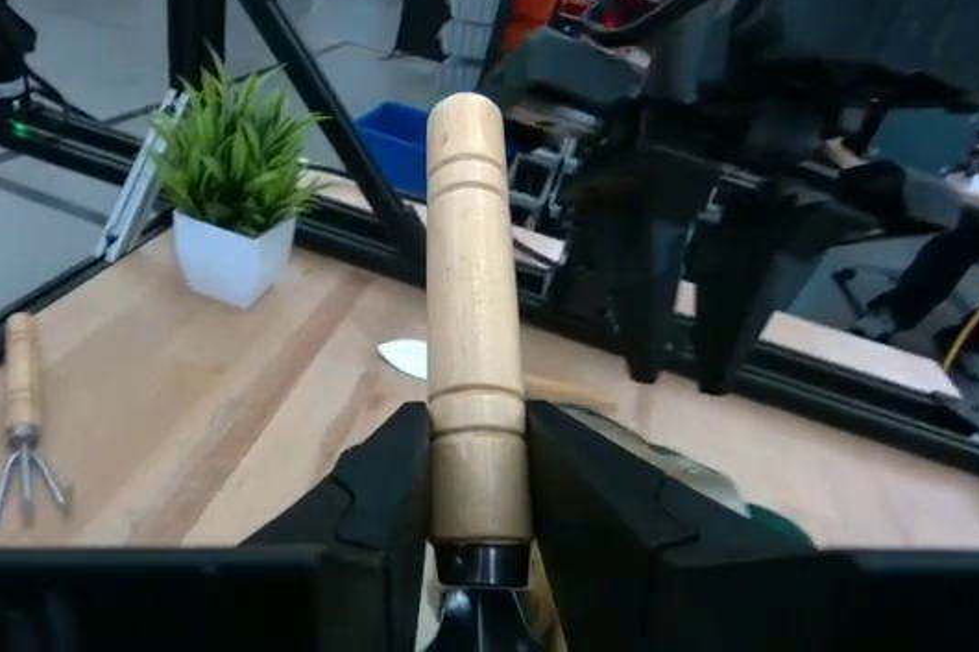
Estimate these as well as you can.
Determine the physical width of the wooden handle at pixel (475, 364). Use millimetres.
16 millimetres
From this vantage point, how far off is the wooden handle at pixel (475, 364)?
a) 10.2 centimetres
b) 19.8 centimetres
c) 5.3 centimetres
a) 10.2 centimetres
